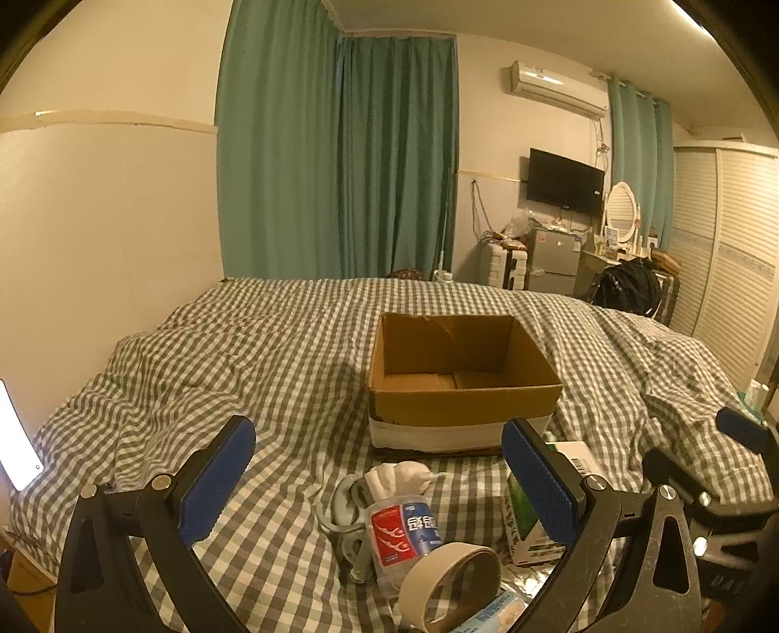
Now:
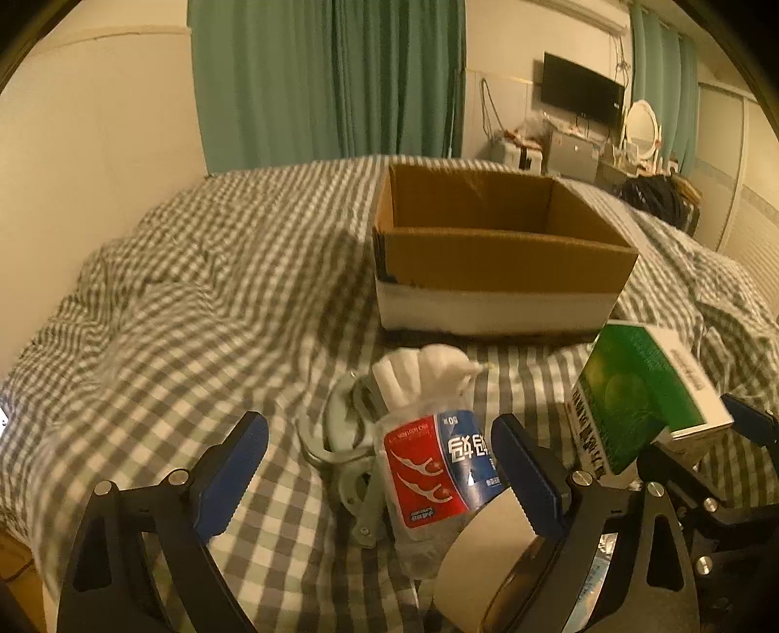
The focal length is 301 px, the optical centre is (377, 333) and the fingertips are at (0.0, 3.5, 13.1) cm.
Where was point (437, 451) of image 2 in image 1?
[400, 524]
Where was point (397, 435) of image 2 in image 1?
[378, 515]
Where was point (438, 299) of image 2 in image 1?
[411, 431]
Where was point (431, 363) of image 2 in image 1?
[403, 473]
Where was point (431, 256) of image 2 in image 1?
[406, 407]
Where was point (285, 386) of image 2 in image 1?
[307, 484]
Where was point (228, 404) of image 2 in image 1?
[272, 492]
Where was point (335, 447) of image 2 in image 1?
[339, 523]
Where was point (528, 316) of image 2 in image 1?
[477, 439]
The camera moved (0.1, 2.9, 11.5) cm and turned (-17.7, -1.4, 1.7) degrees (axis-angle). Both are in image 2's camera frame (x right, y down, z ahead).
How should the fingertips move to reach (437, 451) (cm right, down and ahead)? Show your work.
Same point in image 1: (400, 524)
Lens distortion: too large to triangulate
Estimated depth ≈ 12.9 cm
Right of the camera ≈ 2.7 cm
Down from the camera ≈ 5.5 cm
Offset = (right, down, depth) - fingertips = (2.7, 5.5, 12.9) - (0.0, 3.5, 13.1) = (2.7, 2.0, -0.2) cm
Between the fingers? no
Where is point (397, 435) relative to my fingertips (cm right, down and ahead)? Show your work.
Same point in image 1: (378, 515)
Lens distortion: too large to triangulate
Estimated depth ≈ 14.1 cm
Right of the camera ≈ 1.0 cm
Down from the camera ≈ 5.0 cm
Offset = (right, down, depth) - fingertips = (1.0, 5.0, 14.1) - (0.0, 3.5, 13.1) = (1.0, 1.5, 1.0) cm
Between the fingers? maybe
